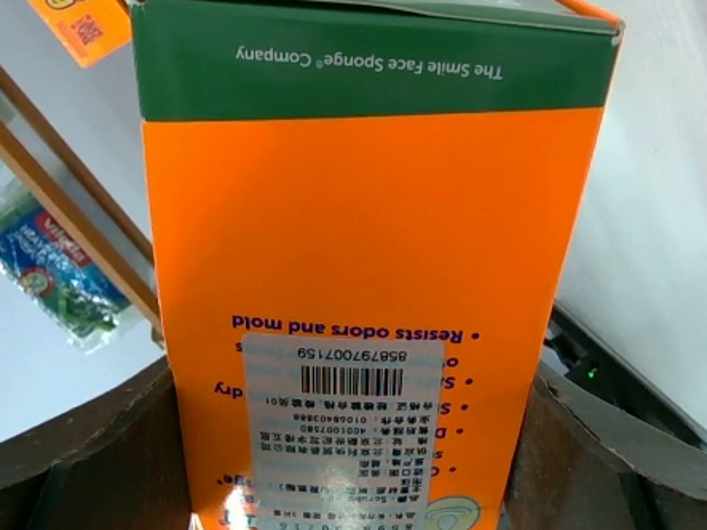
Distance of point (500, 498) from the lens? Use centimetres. Around 12.0 cm.
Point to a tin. I can't find the tin in this picture.
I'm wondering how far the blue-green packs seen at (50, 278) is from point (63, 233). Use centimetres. I'd say 4.0 cm.
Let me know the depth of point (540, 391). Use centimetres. About 10.2 cm from the camera.
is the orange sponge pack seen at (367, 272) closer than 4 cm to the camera no
